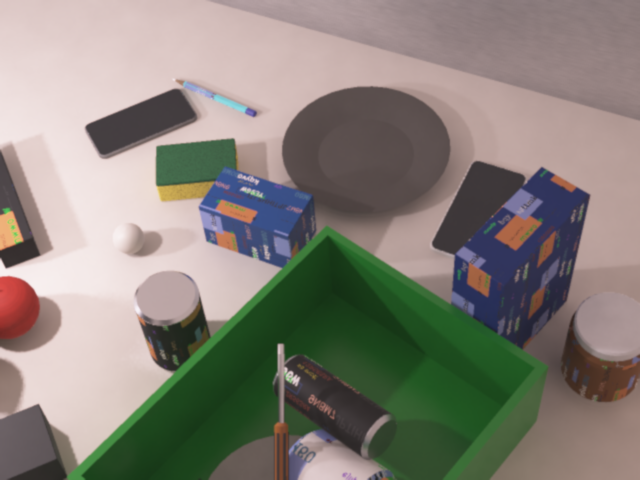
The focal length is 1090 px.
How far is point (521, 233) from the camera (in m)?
1.13
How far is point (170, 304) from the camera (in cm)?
121.3
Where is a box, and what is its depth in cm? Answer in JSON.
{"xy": [522, 259], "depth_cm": 111.1}
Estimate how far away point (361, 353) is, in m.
1.29
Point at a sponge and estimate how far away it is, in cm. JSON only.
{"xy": [192, 167], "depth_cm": 143.0}
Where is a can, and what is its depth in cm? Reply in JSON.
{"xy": [171, 318], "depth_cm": 120.2}
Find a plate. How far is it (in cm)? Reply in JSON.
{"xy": [366, 149], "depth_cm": 147.7}
